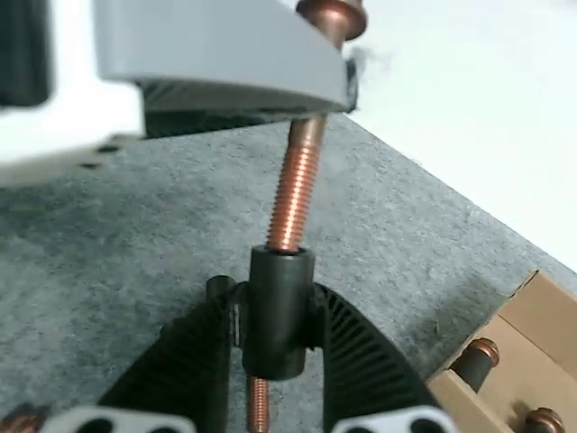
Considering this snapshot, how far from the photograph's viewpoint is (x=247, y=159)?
0.368 m

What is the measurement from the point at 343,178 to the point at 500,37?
0.654 feet

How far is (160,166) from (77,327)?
149mm

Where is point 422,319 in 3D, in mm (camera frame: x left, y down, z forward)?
(-87, 73, 288)

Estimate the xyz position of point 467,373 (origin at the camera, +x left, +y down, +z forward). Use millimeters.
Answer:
(-101, 94, 245)

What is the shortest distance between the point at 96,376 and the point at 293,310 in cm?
12.6

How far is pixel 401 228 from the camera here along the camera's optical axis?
1.206ft

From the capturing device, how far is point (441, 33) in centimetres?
41.9

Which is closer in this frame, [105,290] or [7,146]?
[7,146]

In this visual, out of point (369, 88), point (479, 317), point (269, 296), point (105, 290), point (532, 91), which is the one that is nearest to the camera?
point (269, 296)

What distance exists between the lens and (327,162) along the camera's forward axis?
41.2 centimetres

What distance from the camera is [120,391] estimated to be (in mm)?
77

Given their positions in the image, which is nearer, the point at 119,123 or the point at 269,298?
the point at 119,123

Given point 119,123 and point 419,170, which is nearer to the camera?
point 119,123

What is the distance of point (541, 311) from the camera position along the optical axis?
29.6 cm

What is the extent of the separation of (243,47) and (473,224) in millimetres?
399

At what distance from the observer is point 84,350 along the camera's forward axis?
197 mm

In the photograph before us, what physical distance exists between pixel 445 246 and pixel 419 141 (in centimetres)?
15.2

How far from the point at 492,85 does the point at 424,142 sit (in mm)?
91

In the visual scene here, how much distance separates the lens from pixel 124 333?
210 millimetres

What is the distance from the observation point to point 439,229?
387 mm

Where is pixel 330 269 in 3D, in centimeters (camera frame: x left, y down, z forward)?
(-2.3, 3.8, 29.5)

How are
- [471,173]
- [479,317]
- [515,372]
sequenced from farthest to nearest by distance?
[471,173] > [479,317] > [515,372]
